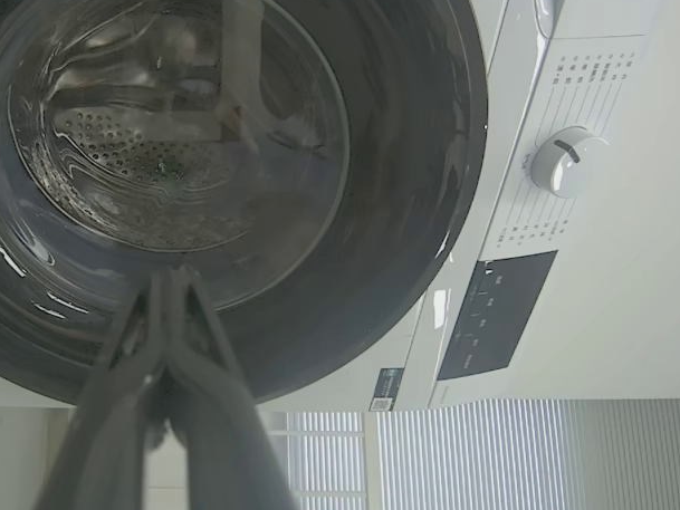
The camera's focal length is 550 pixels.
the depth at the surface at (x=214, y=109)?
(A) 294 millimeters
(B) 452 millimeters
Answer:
B
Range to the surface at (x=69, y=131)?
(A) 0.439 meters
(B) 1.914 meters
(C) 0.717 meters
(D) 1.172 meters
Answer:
A
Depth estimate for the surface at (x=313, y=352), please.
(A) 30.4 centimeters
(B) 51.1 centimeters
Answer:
B
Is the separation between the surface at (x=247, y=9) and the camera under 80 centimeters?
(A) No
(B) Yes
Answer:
B
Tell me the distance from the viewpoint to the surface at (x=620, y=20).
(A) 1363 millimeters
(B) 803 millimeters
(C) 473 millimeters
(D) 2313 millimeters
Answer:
C
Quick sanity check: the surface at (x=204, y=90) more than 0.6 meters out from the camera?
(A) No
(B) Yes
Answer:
A
